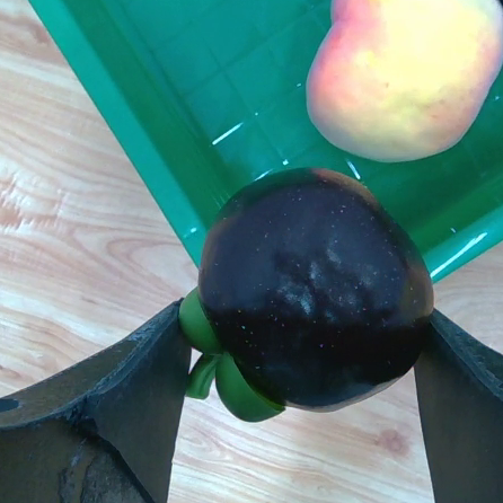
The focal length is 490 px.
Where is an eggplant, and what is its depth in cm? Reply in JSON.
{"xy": [315, 290], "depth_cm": 10.9}
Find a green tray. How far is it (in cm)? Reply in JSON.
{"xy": [188, 53], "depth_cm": 23.8}
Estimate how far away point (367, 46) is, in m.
0.163
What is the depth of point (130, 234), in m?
0.246
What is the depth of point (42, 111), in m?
0.247
